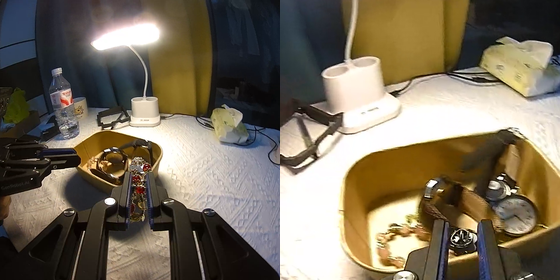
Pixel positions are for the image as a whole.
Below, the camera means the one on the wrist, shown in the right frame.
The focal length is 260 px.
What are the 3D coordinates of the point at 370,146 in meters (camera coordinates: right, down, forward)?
(-0.063, 0.008, 0.326)

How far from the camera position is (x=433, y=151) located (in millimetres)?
234

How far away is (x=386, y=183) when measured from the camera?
23.8cm

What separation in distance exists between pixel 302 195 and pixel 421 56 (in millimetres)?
315

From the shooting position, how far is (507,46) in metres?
0.42

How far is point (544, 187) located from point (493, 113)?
0.605ft

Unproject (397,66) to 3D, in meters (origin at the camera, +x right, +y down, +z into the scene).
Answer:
(-0.042, -0.130, 0.457)

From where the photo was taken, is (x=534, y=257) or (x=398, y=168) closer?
(x=534, y=257)

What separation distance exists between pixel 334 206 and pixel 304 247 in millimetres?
53

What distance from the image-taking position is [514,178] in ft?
0.74

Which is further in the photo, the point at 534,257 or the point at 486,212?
the point at 486,212

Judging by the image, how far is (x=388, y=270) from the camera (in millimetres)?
132

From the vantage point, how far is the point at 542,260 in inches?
6.99

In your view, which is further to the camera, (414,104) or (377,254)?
(414,104)

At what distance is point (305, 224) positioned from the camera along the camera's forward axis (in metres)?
0.23

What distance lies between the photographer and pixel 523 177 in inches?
9.01

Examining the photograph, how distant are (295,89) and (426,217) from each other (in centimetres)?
35.3

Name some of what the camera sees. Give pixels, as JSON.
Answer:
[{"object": "small silver-and-dark stud", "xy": [462, 241]}]
